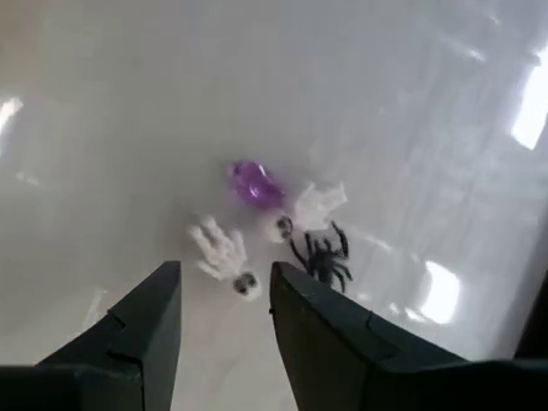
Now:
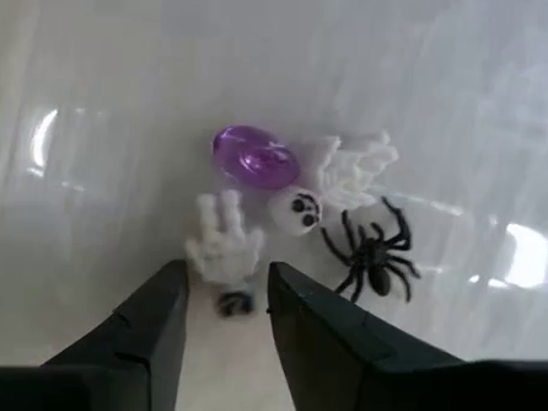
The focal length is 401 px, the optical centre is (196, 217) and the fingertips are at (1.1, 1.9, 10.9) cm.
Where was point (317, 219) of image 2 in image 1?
[290, 234]
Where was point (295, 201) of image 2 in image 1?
[279, 221]
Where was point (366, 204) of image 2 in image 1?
[322, 228]
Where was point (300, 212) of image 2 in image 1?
[281, 228]
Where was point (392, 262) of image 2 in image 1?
[335, 267]
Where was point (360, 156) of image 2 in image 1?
[324, 196]
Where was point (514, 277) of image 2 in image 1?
[426, 310]
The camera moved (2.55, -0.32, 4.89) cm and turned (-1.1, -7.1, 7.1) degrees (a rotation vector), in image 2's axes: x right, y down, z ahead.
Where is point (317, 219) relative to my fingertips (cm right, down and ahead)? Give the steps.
Match in image 1: (290, 234)
Lens distortion: small
With the camera's turn undone = (290, 234) rotated by (1.1, 7.1, -7.1) degrees = (345, 211)
Shift in x = 345 - 317 = 28 px
Pixels from centre = 345 - 196 = 149 px
Depth = (focal length * move right - pixels from centre * move ahead) / shift = (401 * 2.55 - 149 * 4.89) / 28 = (1022.55 - 728.61) / 28 = 293.94 / 28 = 10.5 cm
Right of the camera = (x - centre x) * depth / focal length = (317 - 196) * 10.5 / 401 = 3.2 cm
Down from the camera = (y - centre y) * depth / focal length = (219 - 217) * 10.5 / 401 = 0.1 cm
Offset = (right, down, depth) - fingertips = (3.2, 0.1, 10.5) - (1.1, 1.9, 10.9) = (2.1, -1.8, -0.4) cm
Between the fingers? no
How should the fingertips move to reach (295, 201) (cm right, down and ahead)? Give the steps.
Match in image 1: (279, 221)
Lens distortion: small
With the camera's turn undone = (279, 221) rotated by (1.1, 7.1, -7.1) degrees = (332, 200)
Shift in x = 332 - 295 = 37 px
Pixels from centre = 332 - 196 = 136 px
Depth = (focal length * move right - pixels from centre * move ahead) / shift = (401 * 2.55 - 136 * 4.89) / 37 = (1022.55 - 665.04) / 37 = 357.51 / 37 = 9.7 cm
Right of the camera = (x - centre x) * depth / focal length = (295 - 196) * 9.7 / 401 = 2.4 cm
Down from the camera = (y - centre y) * depth / focal length = (201 - 217) * 9.7 / 401 = -0.4 cm
Offset = (right, down, depth) - fingertips = (2.4, -0.4, 9.7) - (1.1, 1.9, 10.9) = (1.3, -2.3, -1.2) cm
Between the fingers? no
